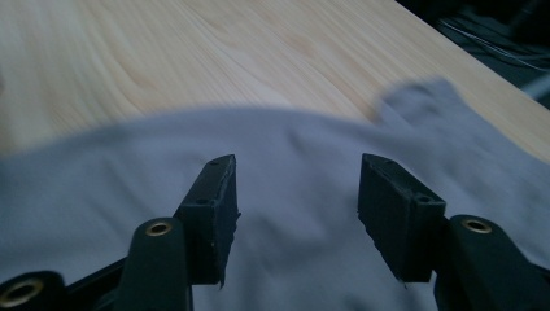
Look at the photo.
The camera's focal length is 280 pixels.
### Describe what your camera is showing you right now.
My open gripper is over a rumpled cloth, which is spread on a surface with a light wood grain. The cloth looks blurry, and there is a dark area with thin lines that look like cables in the top right corner.

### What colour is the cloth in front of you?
The cloth is a bluish grey.

### depth of the fabric @ (292, 149)
(in centimeters)
The camera is 23 cm from the fabric @ (292, 149).

### Is the spot at pixel (234, 97) out past 20 cm from the camera? Answer yes or no.
yes

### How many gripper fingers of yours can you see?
Two gripper fingers.

